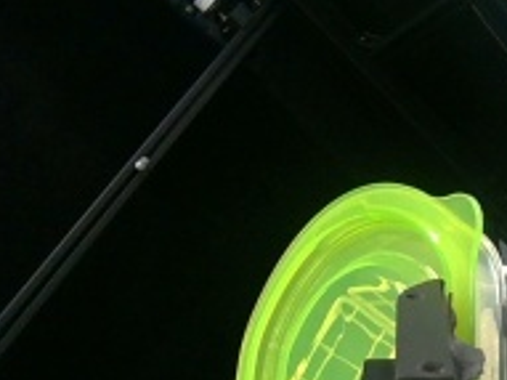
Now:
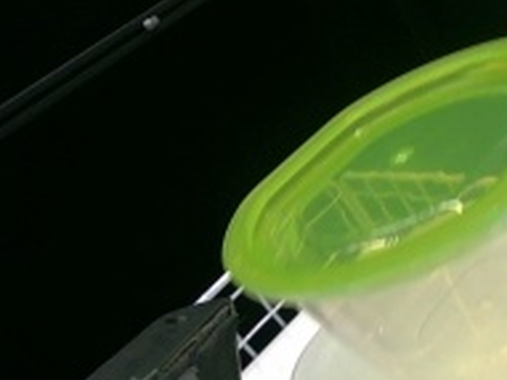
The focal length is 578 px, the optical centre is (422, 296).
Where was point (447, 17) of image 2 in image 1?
[413, 67]
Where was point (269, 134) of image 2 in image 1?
[277, 228]
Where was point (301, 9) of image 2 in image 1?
[275, 104]
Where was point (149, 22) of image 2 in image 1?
[140, 163]
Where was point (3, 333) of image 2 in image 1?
out of view
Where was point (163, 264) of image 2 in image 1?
out of view
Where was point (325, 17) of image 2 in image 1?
[299, 104]
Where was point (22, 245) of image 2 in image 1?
out of view
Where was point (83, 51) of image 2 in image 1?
[90, 207]
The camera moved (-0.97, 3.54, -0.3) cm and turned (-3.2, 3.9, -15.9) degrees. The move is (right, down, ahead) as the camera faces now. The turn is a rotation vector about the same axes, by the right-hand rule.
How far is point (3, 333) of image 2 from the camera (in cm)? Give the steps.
In image 1: out of view, so can't triangulate
Depth ≈ 95.4 cm
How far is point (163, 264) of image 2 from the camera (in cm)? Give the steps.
In image 1: out of view, so can't triangulate
Depth ≈ 109.4 cm
